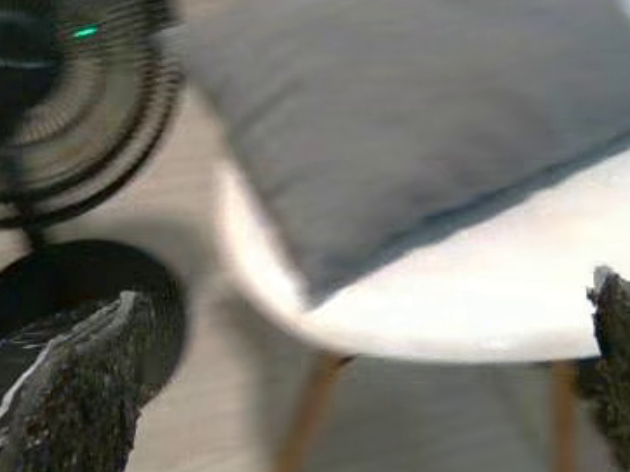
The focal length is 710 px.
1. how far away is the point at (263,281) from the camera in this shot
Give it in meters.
0.537
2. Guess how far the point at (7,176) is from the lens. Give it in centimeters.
69.5
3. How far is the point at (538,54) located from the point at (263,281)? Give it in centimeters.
28.4
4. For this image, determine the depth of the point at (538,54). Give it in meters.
0.570
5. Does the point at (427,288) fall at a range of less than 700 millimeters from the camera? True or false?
True
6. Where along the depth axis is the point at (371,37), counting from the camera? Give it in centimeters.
54.9
